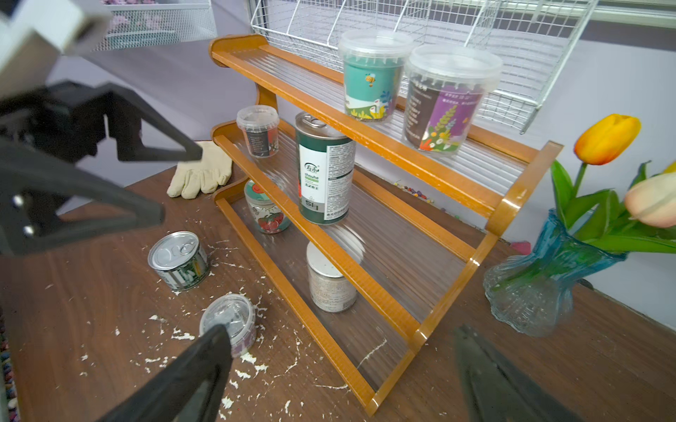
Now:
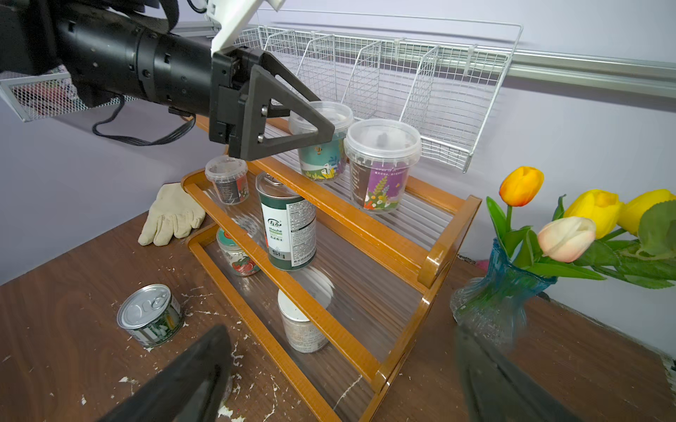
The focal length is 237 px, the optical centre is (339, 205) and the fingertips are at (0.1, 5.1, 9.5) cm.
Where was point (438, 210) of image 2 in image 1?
[506, 159]
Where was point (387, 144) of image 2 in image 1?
[461, 65]
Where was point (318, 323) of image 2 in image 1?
[352, 277]
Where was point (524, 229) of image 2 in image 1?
[601, 192]
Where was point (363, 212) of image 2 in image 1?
[419, 153]
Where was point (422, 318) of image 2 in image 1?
[468, 281]
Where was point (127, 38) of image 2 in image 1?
out of view
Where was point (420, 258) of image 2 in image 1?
[493, 201]
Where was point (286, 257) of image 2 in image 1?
[320, 209]
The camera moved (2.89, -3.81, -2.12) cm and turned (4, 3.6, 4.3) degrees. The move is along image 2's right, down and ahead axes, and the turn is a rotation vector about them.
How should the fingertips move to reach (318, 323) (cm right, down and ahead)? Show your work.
In image 1: (352, 277)
Lens distortion: small, but non-square pixels can throw off triangulation
Depth by eye ≈ 28.6 cm
Right of the camera ≈ -2.6 cm
Down from the camera ≈ 13.3 cm
From the fingertips = (right, down, depth) - fingertips = (-2.6, 13.3, 28.6) - (0.1, 5.1, 9.5) = (-2.7, 8.2, 19.1) cm
Would the fingertips close on that exact spot? no
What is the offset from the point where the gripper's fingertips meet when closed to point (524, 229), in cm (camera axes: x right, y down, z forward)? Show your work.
In image 1: (601, 192)
Lens distortion: small
Corrected for the turn = (601, 192) rotated by (-4, -3.6, -4.3) degrees = (568, 191)
Shift in x = 568 - 524 = 44 px
Pixels from centre = 568 - 339 = 229 px
Depth = (focal length · move right - pixels from centre · move ahead) / shift = (237 · 2.89 - 229 · (-2.12)) / 44 = (684.93 - (-485.48)) / 44 = 1170.41 / 44 = 26.6 cm
Right of the camera = (x - centre x) · depth / focal length = (524 - 339) · 26.6 / 237 = 20.8 cm
Down from the camera = (y - centre y) · depth / focal length = (229 - 205) · 26.6 / 237 = 2.7 cm
From the fingertips = (right, down, depth) - fingertips = (20.8, 2.7, 26.6) - (0.1, 5.1, 9.5) = (20.7, -2.4, 17.1) cm
Would the fingertips close on that exact spot? no
